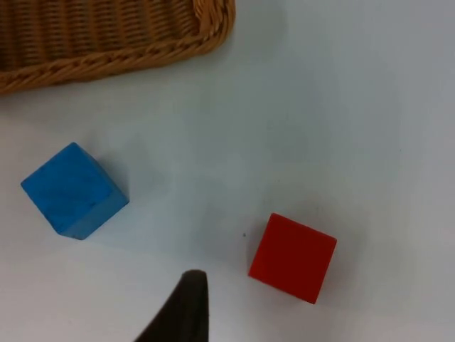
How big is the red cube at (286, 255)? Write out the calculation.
Physical span ≈ 4.6 cm
Opposite edges: (260, 245), (325, 271)
Apparent span = √((325 - 260)² + (271 - 245)²) = 70 px
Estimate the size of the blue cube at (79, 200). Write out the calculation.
Physical span ≈ 6.2 cm
Opposite edges: (47, 161), (100, 225)
Apparent span = √((100 - 47)² + (225 - 161)²) = 83 px
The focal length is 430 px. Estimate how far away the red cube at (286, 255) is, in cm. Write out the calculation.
Depth = focal length · physical span / apparent span = 430 · 4.6 / 70 = 28.3 cm
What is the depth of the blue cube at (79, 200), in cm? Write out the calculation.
Depth = focal length · physical span / apparent span = 430 · 6.2 / 83 = 32.1 cm
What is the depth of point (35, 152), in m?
0.373
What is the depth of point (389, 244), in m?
0.343
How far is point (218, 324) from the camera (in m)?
0.335
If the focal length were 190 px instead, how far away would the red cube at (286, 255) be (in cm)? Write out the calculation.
Depth = focal length · physical span / apparent span = 190 · 4.6 / 70 = 12.5 cm
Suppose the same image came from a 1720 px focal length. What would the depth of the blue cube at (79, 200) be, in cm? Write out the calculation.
Depth = focal length · physical span / apparent span = 1720 · 6.2 / 83 = 128.5 cm
